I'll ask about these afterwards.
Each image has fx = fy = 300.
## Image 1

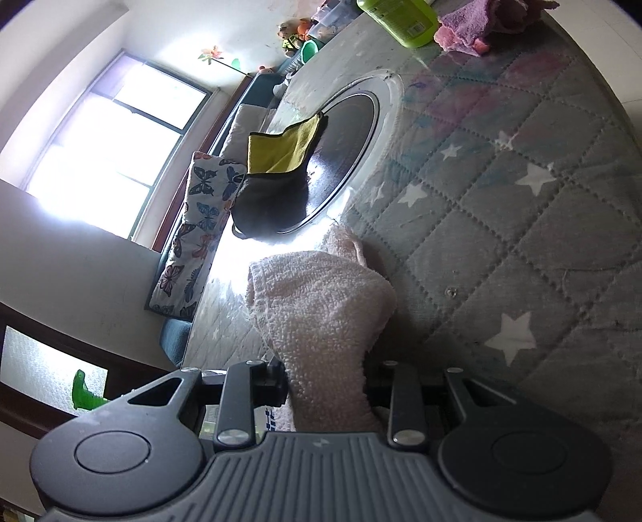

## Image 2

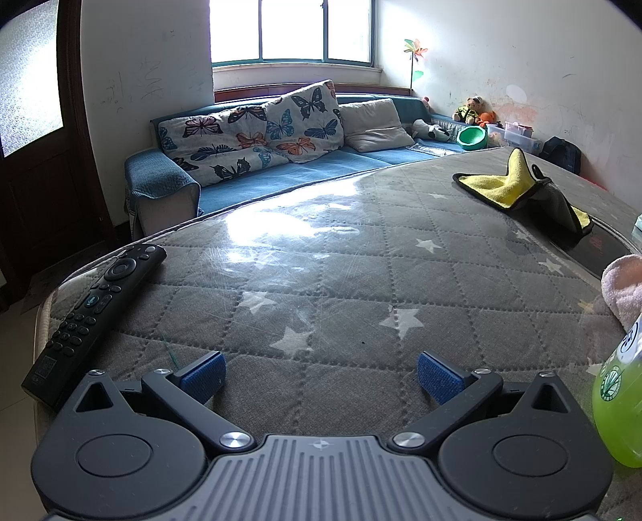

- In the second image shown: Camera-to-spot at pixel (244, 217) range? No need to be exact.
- Somewhere near 12 inches.
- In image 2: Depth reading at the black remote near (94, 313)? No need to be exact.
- The depth is 6 inches.
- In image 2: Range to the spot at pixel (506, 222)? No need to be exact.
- Its depth is about 12 inches.
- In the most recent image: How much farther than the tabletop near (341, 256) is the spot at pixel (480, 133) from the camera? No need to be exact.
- My estimate is 66 inches.
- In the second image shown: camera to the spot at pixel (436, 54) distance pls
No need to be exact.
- 80 inches, roughly.
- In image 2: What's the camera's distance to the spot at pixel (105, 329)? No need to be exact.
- Maybe 6 inches.
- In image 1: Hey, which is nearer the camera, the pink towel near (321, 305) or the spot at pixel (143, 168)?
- The pink towel near (321, 305) is closer.
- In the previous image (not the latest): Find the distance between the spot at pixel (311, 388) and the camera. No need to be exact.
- It's about 4 inches away.
